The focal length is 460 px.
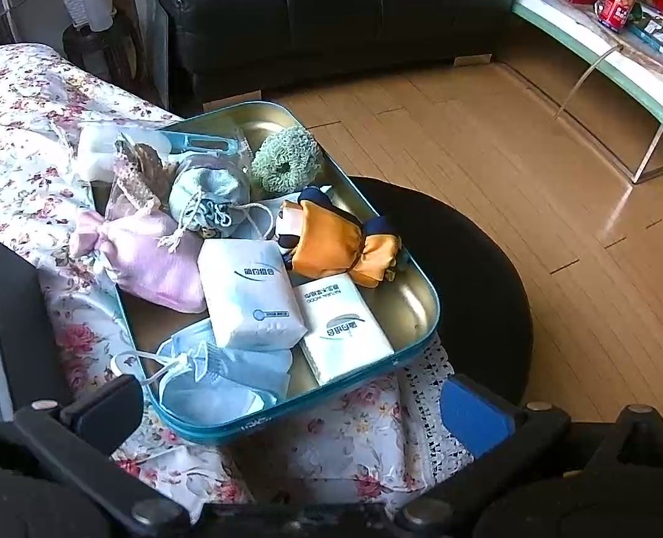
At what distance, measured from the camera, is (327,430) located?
0.337 metres

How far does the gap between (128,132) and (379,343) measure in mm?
280

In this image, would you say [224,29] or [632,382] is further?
[224,29]

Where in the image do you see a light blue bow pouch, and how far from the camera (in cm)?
(214, 377), 25.0 cm

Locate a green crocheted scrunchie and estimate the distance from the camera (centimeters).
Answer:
(286,157), 36.5 centimeters

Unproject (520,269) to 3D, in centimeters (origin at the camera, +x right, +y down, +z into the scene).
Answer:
(36.2, 0.2, 83.7)

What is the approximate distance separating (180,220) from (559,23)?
124.6 centimetres

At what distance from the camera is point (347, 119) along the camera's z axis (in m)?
1.092

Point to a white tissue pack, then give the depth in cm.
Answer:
[250, 294], 27.7 cm

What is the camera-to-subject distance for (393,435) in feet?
1.083

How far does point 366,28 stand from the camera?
1.044 meters

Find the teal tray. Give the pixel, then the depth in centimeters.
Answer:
(430,300), 32.2 centimeters

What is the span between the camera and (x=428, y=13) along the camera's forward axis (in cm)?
107.5

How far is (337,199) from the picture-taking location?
0.392 m

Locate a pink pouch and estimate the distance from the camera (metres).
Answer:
(158,264), 0.288 metres

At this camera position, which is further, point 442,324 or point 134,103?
point 134,103

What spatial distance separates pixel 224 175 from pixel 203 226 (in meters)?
0.043

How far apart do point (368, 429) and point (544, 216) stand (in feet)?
2.521

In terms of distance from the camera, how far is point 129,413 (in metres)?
0.106

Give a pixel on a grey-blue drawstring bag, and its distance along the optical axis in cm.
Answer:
(209, 198), 29.1 cm

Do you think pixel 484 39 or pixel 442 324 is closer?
pixel 442 324

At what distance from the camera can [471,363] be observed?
1.303 ft

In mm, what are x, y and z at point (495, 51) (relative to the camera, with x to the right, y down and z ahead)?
(561, -722, 1362)
